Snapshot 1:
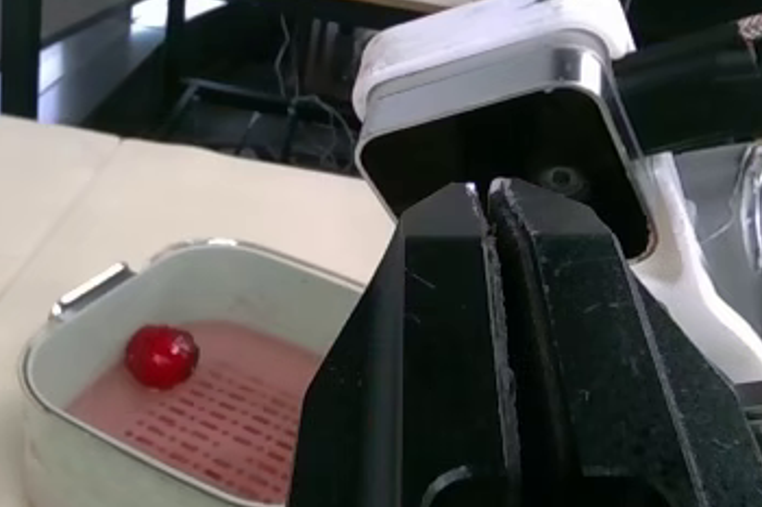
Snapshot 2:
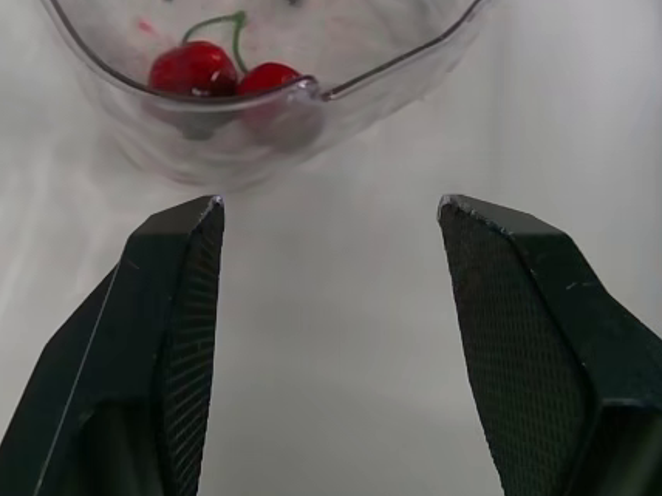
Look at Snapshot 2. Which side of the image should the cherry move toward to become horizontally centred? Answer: right
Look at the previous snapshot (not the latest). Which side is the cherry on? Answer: left
